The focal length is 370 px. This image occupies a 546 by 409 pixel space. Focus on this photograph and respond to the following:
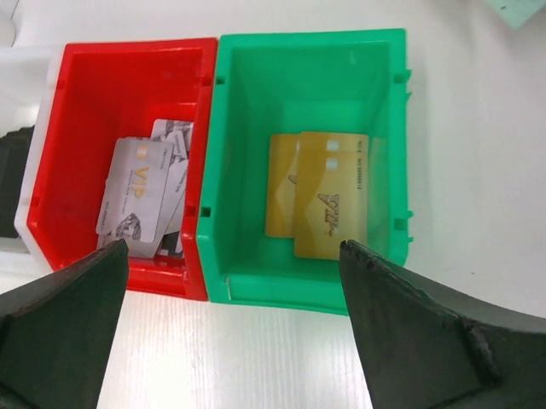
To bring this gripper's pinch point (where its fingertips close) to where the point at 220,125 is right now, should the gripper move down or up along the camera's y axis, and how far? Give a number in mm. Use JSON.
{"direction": "up", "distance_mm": 68}

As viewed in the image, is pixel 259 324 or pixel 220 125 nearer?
pixel 220 125

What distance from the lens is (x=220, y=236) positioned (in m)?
0.237

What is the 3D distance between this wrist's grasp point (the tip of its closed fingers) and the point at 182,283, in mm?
122

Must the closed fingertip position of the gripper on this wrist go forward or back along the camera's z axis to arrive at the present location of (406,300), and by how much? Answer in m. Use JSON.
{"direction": "back", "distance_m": 0.055}

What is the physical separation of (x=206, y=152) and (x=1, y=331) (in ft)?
0.576

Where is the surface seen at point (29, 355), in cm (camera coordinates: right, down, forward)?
(-5.2, 3.2, 7.4)

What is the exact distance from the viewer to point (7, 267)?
0.272 m

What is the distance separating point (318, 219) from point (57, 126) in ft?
0.665

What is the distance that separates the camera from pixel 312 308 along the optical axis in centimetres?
25.0

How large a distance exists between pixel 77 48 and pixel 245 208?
0.571 feet

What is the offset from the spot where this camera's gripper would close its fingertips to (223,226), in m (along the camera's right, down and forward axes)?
(-0.016, -0.003, 0.094)

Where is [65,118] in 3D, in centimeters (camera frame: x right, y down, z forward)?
(-15.0, -6.2, 25.2)

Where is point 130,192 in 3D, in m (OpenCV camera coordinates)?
(-0.120, -0.011, 0.300)

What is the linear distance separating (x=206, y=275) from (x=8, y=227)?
201 mm

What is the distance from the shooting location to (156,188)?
11.75 inches

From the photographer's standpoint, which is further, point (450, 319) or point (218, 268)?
point (218, 268)

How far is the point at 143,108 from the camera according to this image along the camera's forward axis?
317mm

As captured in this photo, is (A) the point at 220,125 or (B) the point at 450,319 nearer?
(B) the point at 450,319

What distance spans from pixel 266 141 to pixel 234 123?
0.178ft

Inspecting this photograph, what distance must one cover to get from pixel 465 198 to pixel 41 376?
287 millimetres

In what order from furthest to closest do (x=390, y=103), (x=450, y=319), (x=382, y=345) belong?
1. (x=390, y=103)
2. (x=382, y=345)
3. (x=450, y=319)

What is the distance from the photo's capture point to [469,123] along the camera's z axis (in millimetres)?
297

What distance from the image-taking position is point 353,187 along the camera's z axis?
292 millimetres

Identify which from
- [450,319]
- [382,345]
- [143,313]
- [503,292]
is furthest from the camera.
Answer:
[143,313]

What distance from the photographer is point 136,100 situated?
0.309m

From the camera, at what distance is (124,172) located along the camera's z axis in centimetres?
30.4
